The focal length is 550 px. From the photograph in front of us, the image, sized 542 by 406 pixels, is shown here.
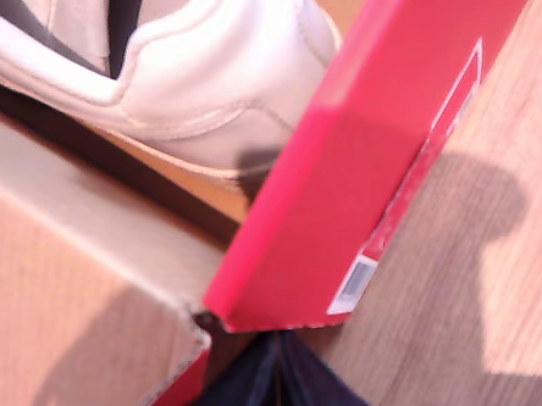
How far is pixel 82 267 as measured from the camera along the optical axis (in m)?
0.10

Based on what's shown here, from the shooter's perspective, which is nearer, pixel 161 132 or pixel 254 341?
pixel 254 341

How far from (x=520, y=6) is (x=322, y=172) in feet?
0.45

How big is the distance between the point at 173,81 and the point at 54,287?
5.7 cm

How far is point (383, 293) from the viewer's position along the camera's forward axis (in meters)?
0.20

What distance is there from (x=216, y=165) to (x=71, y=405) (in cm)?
9.2

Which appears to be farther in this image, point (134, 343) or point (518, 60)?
point (518, 60)

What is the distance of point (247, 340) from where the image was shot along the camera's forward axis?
4.68 inches

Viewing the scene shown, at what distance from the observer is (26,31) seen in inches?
7.59

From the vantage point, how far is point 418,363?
18.8cm

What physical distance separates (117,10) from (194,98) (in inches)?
3.47

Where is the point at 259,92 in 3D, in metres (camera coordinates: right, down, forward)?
(-0.003, -0.029, 0.147)

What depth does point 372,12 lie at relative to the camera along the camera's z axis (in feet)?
0.31

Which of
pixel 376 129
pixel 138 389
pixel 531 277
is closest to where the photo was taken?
pixel 138 389

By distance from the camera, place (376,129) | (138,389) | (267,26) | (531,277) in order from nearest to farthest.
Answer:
(138,389), (376,129), (267,26), (531,277)

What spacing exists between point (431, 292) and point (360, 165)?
89mm

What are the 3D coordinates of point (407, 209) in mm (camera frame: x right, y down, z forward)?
(48, 2, 196)

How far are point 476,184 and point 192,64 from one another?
11.2 centimetres

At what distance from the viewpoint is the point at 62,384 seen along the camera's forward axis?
0.11 m

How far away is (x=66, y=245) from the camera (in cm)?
10.5

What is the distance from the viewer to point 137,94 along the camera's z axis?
5.49 inches

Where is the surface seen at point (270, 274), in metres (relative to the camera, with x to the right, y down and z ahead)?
(0.000, 0.014, 0.103)

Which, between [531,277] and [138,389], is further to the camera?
[531,277]
